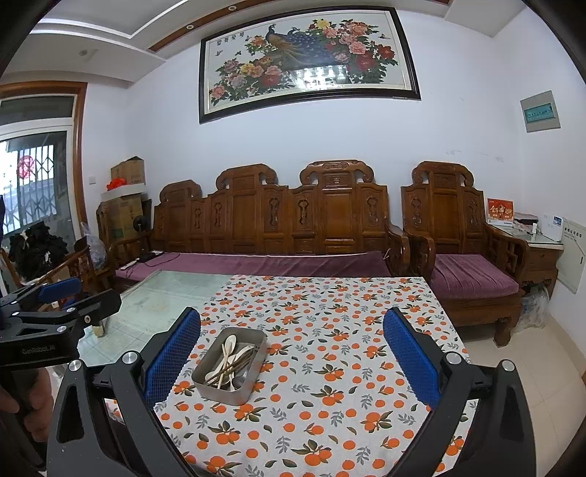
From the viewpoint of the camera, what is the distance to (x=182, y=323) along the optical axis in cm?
9.8

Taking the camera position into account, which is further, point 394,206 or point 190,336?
point 394,206

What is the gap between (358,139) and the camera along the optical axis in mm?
1427

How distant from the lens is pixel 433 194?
52.37 inches

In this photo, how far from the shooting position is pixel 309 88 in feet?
4.539

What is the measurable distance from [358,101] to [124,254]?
2307mm

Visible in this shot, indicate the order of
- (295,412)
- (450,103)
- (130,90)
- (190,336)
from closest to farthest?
(190,336), (295,412), (450,103), (130,90)

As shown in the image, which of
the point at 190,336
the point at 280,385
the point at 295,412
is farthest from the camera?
the point at 280,385

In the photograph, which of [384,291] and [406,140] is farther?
[406,140]

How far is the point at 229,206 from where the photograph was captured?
173.8 cm

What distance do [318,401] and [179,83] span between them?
2569mm

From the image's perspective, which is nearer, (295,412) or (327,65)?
(295,412)

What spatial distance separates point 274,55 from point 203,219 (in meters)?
1.530

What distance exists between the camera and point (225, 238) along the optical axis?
1.759 m

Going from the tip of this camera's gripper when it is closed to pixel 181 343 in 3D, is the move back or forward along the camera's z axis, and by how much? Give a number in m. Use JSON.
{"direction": "back", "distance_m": 0.037}

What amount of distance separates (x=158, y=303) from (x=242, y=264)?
73.5 cm

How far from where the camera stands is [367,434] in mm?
282

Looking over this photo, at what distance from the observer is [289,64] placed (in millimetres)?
1339

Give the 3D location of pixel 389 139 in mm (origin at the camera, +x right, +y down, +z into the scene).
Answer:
(697, -767, 1366)

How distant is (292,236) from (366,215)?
54.0 centimetres

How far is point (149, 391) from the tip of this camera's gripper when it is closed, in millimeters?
90

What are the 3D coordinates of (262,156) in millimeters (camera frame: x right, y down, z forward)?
(-226, -699, 1635)

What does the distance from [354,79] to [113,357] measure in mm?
2037

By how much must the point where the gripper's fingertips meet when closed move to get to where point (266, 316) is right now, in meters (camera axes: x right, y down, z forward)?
(-0.083, 0.183, 0.573)

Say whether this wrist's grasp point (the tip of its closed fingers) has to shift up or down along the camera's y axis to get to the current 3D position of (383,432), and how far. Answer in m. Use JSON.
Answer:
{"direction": "down", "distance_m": 0.294}

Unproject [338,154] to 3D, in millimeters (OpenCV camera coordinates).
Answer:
(337, -663, 1493)

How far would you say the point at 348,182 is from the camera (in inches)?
58.94
